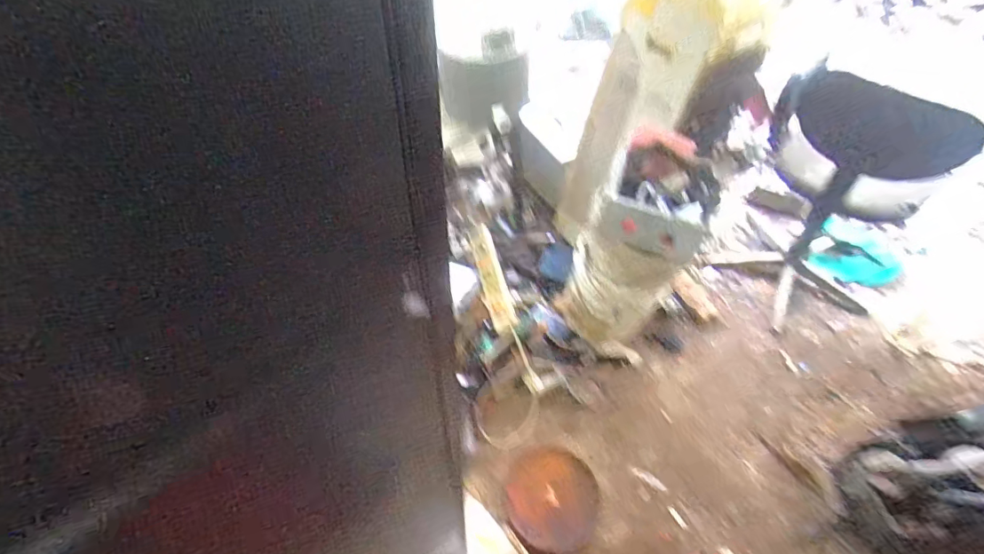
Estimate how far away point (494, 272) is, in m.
1.629
